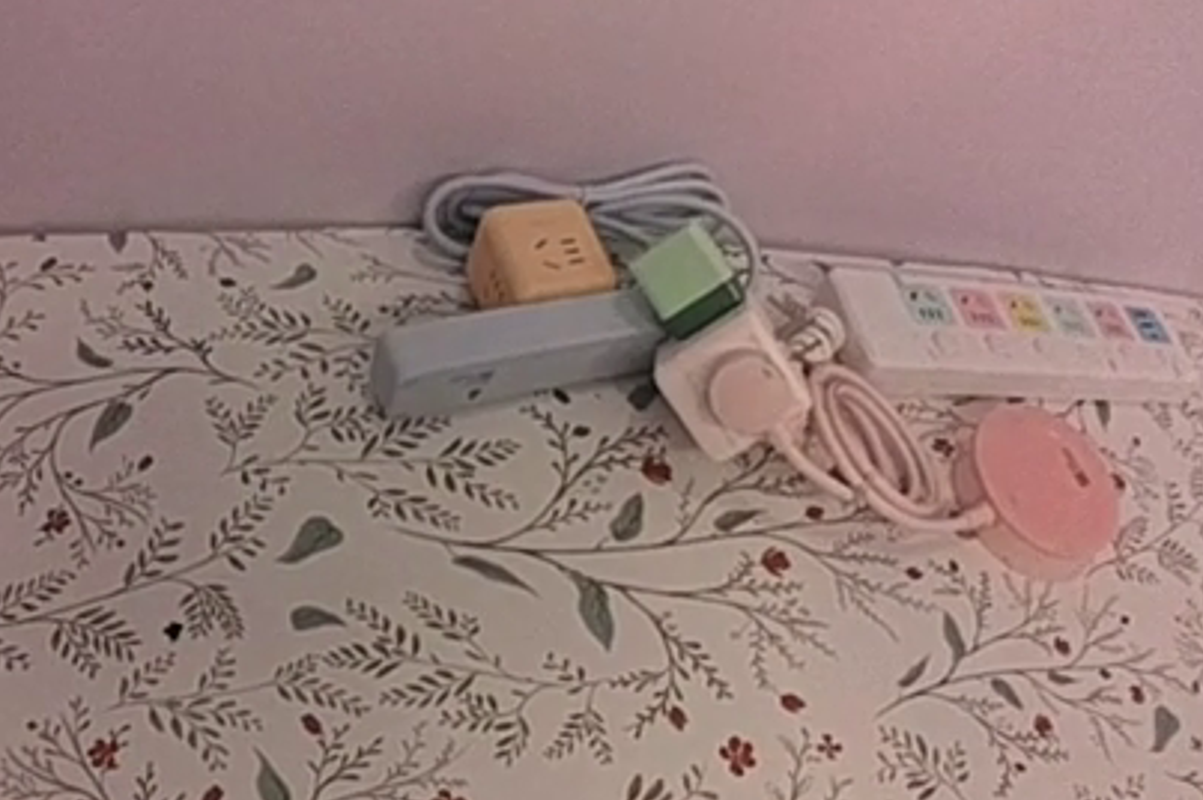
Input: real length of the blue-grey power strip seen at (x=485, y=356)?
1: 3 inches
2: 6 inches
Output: 2
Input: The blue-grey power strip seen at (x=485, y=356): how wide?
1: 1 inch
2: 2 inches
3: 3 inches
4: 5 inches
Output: 2
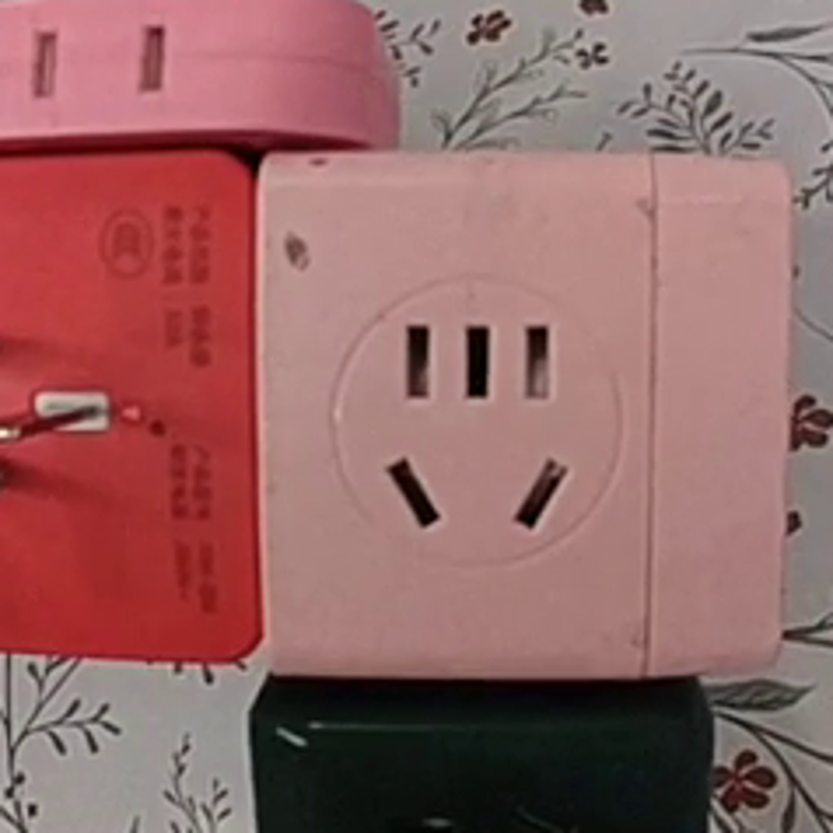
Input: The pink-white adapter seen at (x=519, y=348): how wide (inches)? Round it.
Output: 2 inches
